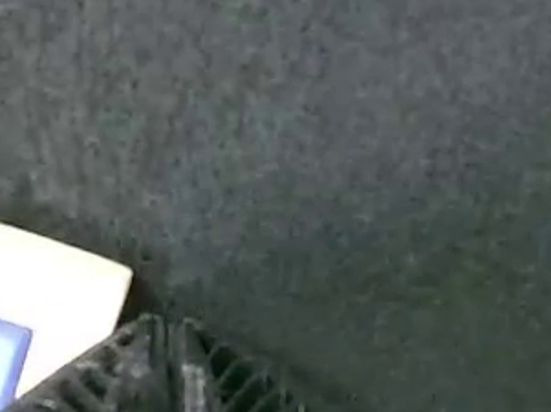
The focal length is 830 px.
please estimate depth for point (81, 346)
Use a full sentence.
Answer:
From where the picture was taken, point (81, 346) is about 11.7 centimetres away.
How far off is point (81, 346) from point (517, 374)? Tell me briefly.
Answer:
Straight-line distance, point (517, 374) to point (81, 346): 6.4 centimetres.
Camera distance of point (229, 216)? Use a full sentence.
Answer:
The distance from the camera to point (229, 216) is 11.8 centimetres.
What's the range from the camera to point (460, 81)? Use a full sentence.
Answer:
The camera is separated from point (460, 81) by 11.7 centimetres.
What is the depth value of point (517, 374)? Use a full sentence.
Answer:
The picture puts point (517, 374) at a depth of 12.5 centimetres.
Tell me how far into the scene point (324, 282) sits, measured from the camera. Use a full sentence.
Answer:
Relative to the camera, point (324, 282) sits at a depth of 12.1 centimetres.
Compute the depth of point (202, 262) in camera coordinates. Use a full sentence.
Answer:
In camera coordinates, point (202, 262) has a depth of 12.0 centimetres.
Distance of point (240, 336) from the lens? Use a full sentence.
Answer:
The distance between the camera and point (240, 336) comes out to 12.2 centimetres.
